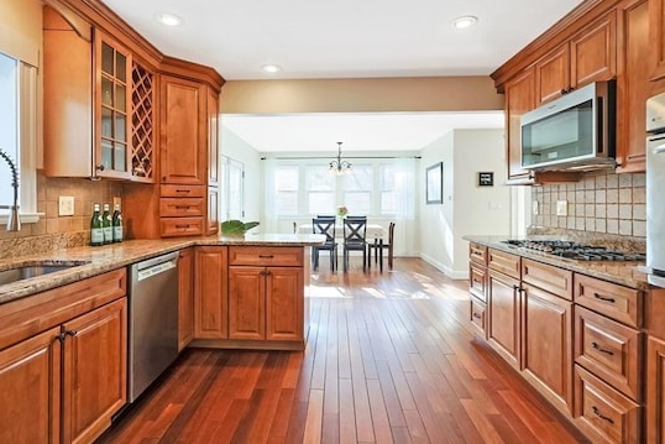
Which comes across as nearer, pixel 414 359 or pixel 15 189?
pixel 15 189

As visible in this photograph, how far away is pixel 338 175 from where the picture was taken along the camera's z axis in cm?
808

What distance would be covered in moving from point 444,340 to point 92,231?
9.19ft

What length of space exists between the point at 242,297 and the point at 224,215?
11.4 feet

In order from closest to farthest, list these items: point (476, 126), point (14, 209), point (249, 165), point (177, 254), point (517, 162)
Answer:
point (14, 209) < point (177, 254) < point (517, 162) < point (476, 126) < point (249, 165)

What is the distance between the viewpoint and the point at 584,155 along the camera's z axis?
7.08ft

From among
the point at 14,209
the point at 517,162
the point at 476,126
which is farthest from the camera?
the point at 476,126

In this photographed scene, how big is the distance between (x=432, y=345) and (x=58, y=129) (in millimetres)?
3012

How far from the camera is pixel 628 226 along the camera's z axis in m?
2.30

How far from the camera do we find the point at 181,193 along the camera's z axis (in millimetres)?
3002

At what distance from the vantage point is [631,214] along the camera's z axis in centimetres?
228

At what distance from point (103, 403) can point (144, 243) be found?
1.22 m

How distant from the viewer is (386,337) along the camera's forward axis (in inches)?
127

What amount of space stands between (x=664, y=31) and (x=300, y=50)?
6.74 ft

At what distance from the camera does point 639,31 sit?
1973mm

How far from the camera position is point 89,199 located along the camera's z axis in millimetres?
2494

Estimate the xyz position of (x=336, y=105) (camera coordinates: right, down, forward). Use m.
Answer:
(0.03, -1.05, 3.38)

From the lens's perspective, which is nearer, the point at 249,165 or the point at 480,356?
the point at 480,356

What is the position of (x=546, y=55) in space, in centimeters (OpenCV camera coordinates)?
(146, -115, 265)

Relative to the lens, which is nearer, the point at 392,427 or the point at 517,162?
the point at 392,427

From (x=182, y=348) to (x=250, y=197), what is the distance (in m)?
5.22

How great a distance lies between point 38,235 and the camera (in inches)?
80.5

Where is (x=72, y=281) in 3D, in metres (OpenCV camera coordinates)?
(-1.04, 0.24, 1.43)
